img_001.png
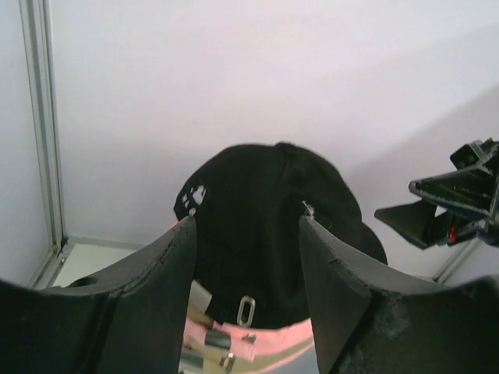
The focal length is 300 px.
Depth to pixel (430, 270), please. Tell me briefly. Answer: Somewhere near 102.3 cm.
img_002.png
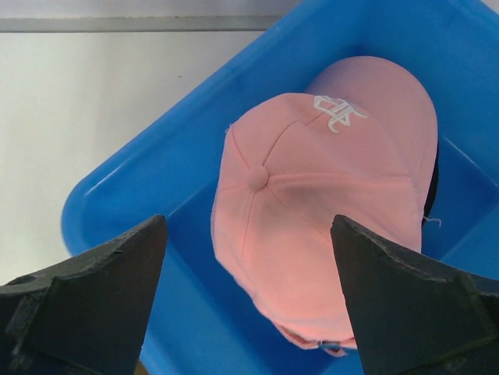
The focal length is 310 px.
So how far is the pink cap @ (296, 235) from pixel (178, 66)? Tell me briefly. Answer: That's roughly 32.0 cm.
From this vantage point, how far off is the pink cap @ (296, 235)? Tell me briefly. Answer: It's 19.1 cm away.
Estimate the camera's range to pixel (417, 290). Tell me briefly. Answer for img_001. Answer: Maybe 6.2 cm.
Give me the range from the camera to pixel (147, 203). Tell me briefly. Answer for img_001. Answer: 76.4 cm or so.
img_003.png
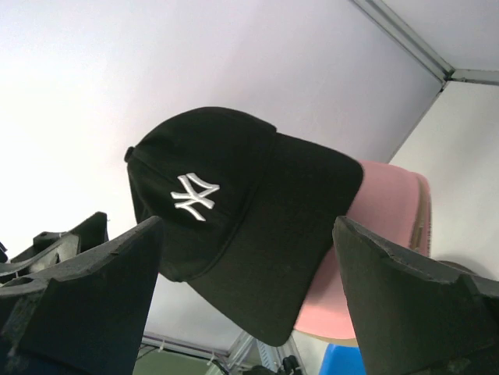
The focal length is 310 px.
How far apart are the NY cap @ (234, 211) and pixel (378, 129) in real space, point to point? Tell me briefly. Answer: I'd say 66.9 cm.
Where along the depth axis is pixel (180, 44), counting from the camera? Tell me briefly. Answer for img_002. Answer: Somewhere near 41.9 cm.
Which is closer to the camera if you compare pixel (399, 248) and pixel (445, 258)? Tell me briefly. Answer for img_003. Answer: Pixel (399, 248), I think.
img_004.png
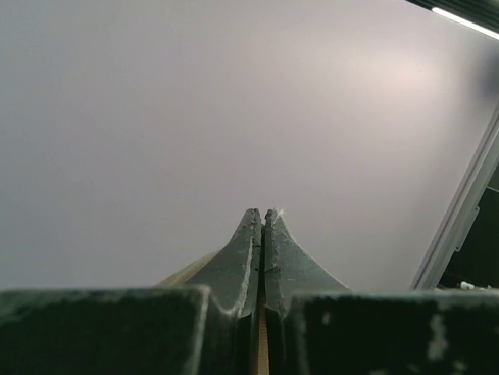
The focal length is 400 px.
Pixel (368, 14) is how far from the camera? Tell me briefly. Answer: Pixel (368, 14) sits about 63.1 cm away.
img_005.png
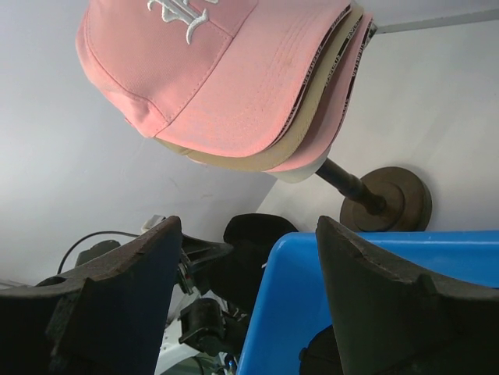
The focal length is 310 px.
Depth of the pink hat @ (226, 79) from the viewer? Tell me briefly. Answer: About 22.6 cm from the camera.
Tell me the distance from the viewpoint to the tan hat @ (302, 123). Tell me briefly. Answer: Approximately 20.1 cm.
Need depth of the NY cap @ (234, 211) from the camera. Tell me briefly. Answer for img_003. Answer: Close to 22.3 cm.
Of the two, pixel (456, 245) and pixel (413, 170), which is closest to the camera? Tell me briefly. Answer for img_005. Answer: Pretty sure it's pixel (456, 245).
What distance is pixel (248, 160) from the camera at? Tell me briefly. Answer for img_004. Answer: 69.5 cm or so.
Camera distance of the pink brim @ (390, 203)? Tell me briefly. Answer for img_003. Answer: Maybe 21.7 cm.
